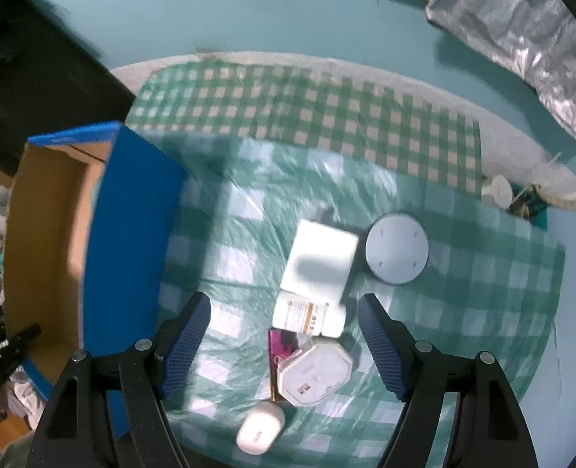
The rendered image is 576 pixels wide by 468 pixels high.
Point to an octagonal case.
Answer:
(313,373)

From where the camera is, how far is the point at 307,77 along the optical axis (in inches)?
22.37

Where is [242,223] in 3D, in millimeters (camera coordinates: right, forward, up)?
(-43, 225, 10)

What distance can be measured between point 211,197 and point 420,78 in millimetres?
637

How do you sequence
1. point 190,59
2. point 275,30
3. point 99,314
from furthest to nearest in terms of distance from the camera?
point 190,59
point 275,30
point 99,314

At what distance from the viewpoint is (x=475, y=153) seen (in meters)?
0.51

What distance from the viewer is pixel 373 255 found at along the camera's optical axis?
0.18 metres

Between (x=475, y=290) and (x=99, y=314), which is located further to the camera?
(x=475, y=290)

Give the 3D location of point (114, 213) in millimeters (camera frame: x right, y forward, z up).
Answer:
(-129, 146, 15)

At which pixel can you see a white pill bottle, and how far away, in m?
(309, 314), 0.181 m

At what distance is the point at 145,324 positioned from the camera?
0.20 m

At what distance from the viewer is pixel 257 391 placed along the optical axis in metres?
0.21

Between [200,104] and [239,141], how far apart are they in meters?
0.55

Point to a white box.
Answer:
(319,263)

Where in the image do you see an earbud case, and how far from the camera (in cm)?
(260, 428), 17.8 cm

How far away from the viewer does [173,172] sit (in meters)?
0.21

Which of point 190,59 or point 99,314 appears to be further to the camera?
point 190,59

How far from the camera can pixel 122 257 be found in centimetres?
16.2

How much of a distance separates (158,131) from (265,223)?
0.18m

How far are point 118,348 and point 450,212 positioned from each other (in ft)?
1.12

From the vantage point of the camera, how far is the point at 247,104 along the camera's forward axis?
60.6 cm
